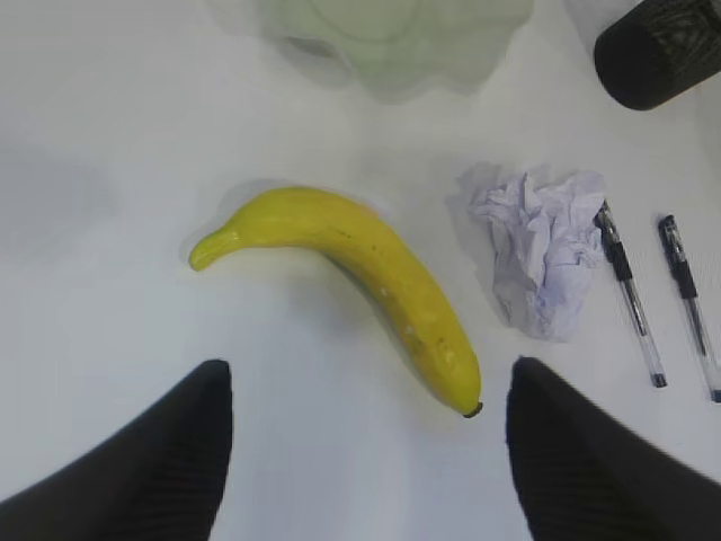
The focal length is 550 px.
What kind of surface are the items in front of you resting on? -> A plain white surface
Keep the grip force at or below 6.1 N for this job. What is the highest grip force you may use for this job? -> 6.1 N
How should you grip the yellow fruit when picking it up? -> Gently, around its middle, without squeezing hard
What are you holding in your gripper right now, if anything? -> Nothing
distance camera point (464, 206)
Report lengths in mm. -> 392
